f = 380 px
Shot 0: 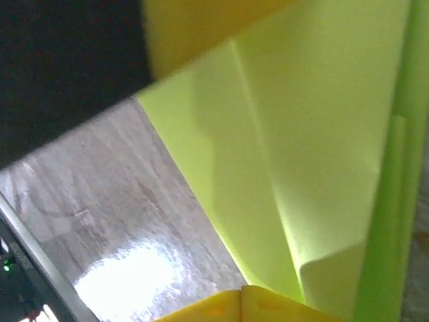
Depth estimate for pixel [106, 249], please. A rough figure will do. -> As far as I can tell, pixel [106, 249] is 20 cm from the camera.
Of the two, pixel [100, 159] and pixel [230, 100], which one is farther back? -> Between pixel [230, 100] and pixel [100, 159], the one that lies farther from the camera is pixel [100, 159].
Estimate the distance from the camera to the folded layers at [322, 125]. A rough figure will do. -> The camera is separated from the folded layers at [322, 125] by 8 cm.
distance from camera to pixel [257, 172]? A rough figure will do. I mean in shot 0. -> In camera coordinates, pixel [257, 172] has a depth of 10 cm.
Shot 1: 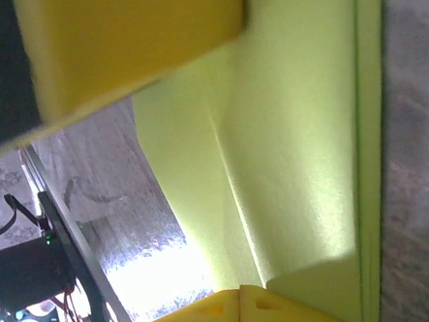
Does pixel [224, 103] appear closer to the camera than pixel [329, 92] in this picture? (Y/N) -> N.
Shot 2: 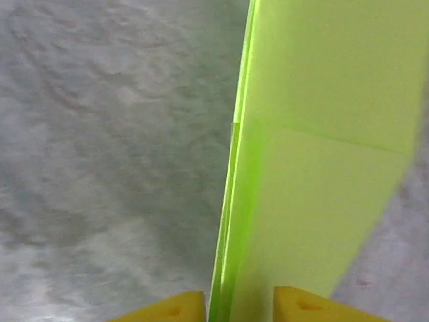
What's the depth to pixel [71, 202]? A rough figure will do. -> The estimated depth of pixel [71, 202] from the camera is 11 cm.
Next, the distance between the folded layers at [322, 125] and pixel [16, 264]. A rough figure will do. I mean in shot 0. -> The direct distance between the folded layers at [322, 125] and pixel [16, 264] works out to 37 cm.
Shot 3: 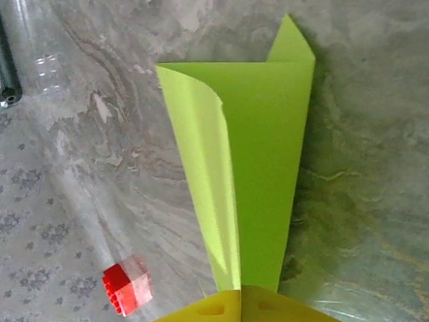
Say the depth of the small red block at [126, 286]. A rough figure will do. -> Measured from the camera, the small red block at [126, 286] is 43 cm away.
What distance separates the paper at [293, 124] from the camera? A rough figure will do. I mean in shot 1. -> From where the picture was taken, the paper at [293, 124] is about 7 cm away.
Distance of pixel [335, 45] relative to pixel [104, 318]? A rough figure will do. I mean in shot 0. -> Straight-line distance, pixel [104, 318] to pixel [335, 45]: 22 cm.
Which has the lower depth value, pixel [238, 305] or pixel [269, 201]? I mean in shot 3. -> In the comparison between pixel [238, 305] and pixel [269, 201], the closer to the camera is pixel [238, 305].
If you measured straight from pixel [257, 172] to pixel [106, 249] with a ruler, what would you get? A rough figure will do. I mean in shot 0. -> A string stretched from pixel [257, 172] to pixel [106, 249] would measure 13 cm.
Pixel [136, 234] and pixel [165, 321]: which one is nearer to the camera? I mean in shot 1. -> In the comparison between pixel [136, 234] and pixel [165, 321], the closer to the camera is pixel [165, 321].
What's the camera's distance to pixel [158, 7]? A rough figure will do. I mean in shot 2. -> Seen from the camera, pixel [158, 7] lies at a depth of 10 cm.
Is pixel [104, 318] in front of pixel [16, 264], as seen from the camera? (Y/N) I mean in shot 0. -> Y.
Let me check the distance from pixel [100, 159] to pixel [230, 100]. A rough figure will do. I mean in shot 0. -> From pixel [100, 159] to pixel [230, 100] it is 9 cm.
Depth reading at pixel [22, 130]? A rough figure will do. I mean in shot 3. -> The distance from the camera to pixel [22, 130] is 71 cm.
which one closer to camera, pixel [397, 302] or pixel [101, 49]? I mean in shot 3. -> Pixel [397, 302] and pixel [101, 49] differ in depth, and the closer of them is pixel [397, 302].
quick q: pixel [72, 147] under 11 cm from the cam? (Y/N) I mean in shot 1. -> N.
